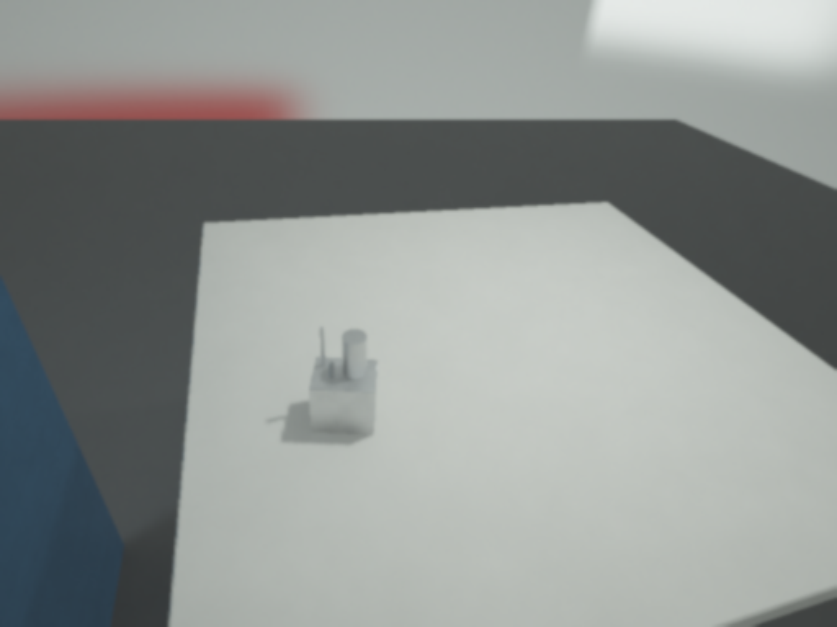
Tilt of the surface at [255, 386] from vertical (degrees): 90
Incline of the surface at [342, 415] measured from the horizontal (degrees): 90
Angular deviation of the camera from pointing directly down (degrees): 54
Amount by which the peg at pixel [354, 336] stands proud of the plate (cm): 5
